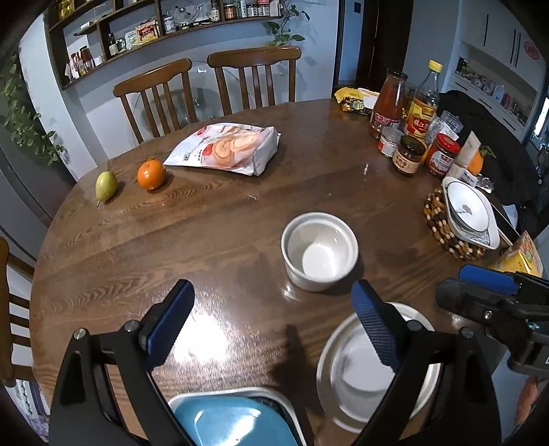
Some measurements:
From where the picture was taken, pixel (216, 148) is about thirty-five centimetres away.
Pixel (355, 60) and pixel (226, 58) differ in depth, and the closer of them is pixel (226, 58).
A string stretched from pixel (432, 305) to pixel (216, 148) would measure forty-four centimetres.
A straight line from pixel (237, 325) to pixel (349, 217) would be twenty-three centimetres long.
Between pixel (349, 217) and pixel (237, 325), the one closer to the camera is pixel (237, 325).
Pixel (280, 84) appears at a camera distance of one hundred twenty-one centimetres.
Pixel (432, 305) is at a depth of twenty-three centimetres.
The direct distance between pixel (355, 60) and pixel (280, 84) works out to two hundred thirty-seven centimetres.
